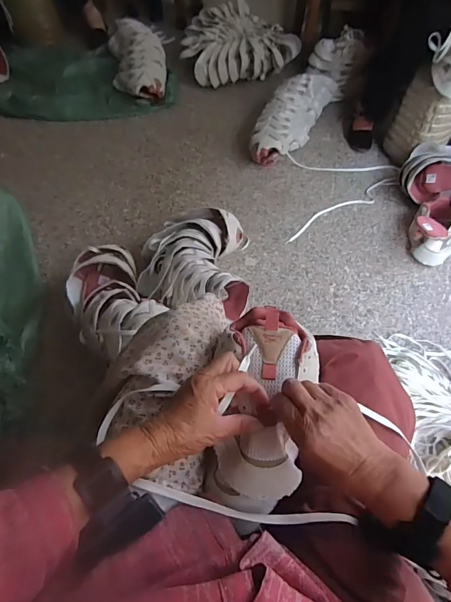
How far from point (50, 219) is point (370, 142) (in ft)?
3.92

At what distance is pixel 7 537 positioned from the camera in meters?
0.28

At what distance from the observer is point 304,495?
39.9 cm

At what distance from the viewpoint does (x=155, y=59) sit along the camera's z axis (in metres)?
1.57

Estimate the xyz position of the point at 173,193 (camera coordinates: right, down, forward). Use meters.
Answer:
(-0.170, -0.357, 1.282)

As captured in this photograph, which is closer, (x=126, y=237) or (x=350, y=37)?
(x=126, y=237)

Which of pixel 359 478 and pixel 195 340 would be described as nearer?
pixel 359 478

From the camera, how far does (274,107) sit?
4.470ft

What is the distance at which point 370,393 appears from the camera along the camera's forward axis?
17.71 inches

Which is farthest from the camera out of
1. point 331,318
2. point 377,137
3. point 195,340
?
point 377,137

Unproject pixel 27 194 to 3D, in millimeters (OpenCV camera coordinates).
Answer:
(-635, -343, 1265)

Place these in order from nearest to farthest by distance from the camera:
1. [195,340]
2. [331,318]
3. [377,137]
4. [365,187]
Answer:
[195,340] < [331,318] < [365,187] < [377,137]

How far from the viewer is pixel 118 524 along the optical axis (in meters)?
0.34

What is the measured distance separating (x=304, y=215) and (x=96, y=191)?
26.86 inches

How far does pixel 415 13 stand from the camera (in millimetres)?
1210

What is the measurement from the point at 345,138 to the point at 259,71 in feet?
1.56

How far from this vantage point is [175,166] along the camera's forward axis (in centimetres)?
134.9

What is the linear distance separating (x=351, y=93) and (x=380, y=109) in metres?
0.34

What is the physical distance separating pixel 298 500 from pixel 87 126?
1.50 metres

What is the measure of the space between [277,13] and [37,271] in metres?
1.83

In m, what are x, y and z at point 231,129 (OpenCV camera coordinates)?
(0.028, -0.671, 1.506)

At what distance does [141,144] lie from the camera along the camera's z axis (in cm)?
142.3
